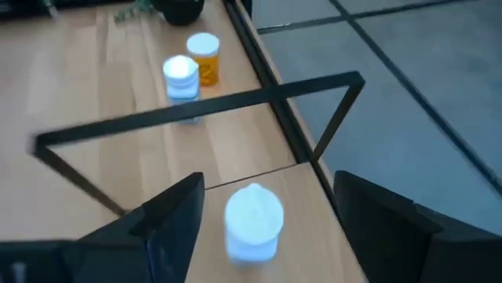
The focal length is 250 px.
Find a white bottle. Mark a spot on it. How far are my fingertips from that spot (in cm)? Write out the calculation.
Where the fingertips would meet: at (274, 183), depth ≈ 10.9 cm
White bottle: at (180, 67), depth ≈ 29.7 cm
Ahead = object depth - fingertip depth = 29.7 - 10.9 = 18.8 cm
Right of the fingertips ≈ -9.2 cm
Down from the fingertips ≈ -10.3 cm
Straight-line distance = √(ahead² + right² + down²) = √(18.8² + (-9.2)² + (-10.3)²) = 23.3 cm
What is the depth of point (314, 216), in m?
0.249
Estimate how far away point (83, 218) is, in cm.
28.0
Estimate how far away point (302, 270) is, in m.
0.224
